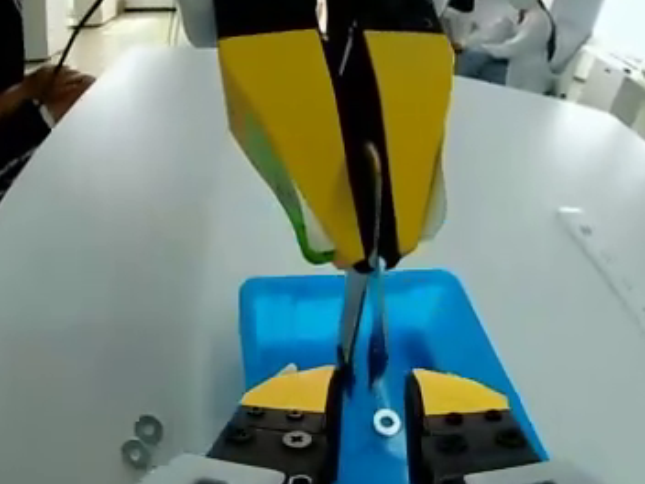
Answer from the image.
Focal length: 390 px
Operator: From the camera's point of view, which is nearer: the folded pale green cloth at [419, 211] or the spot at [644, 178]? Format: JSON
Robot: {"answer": null}
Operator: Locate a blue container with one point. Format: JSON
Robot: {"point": [438, 325]}
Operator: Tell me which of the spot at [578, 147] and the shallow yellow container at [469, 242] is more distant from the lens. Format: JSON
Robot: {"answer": null}
